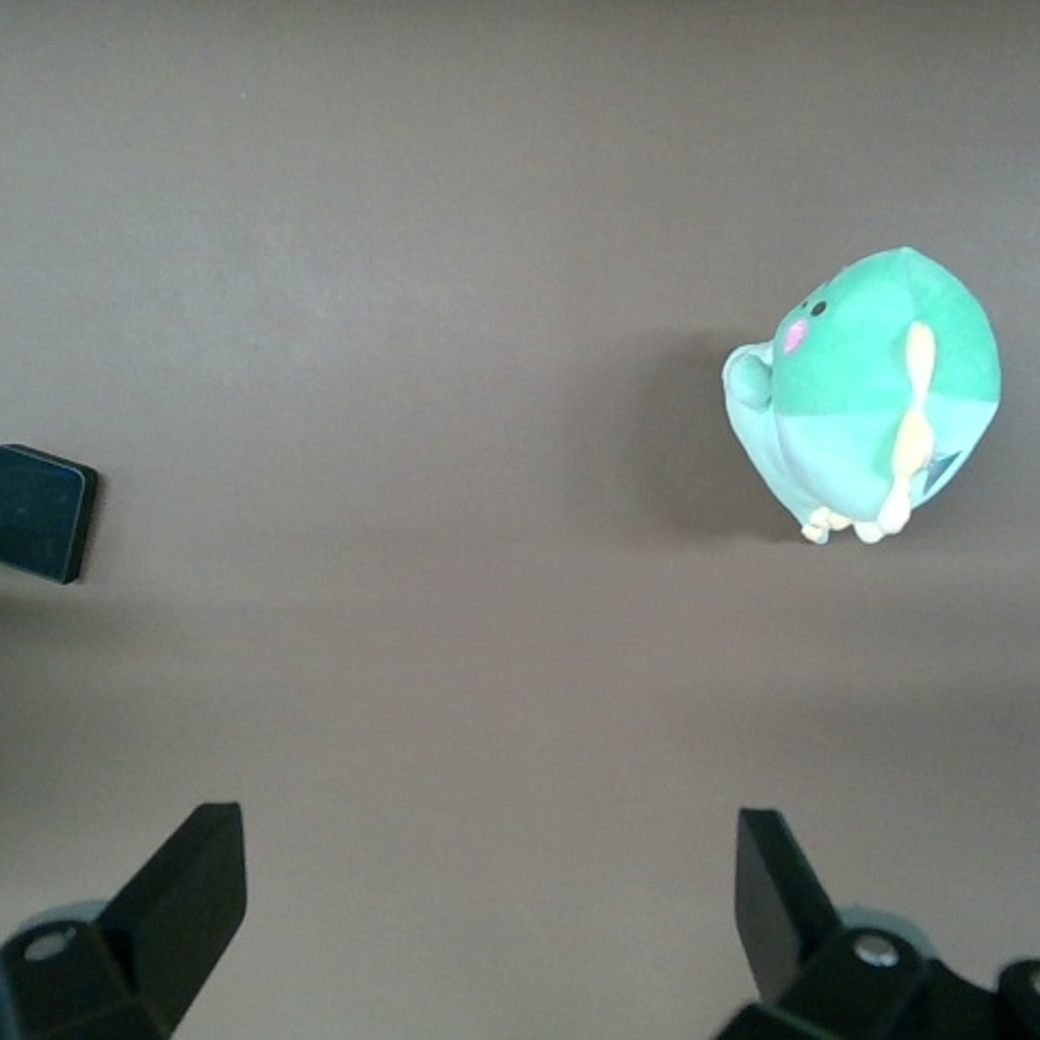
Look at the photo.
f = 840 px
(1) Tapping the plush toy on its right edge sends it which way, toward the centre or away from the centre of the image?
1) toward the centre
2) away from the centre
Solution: 1) toward the centre
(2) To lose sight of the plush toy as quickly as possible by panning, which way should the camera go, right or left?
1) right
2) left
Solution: 2) left
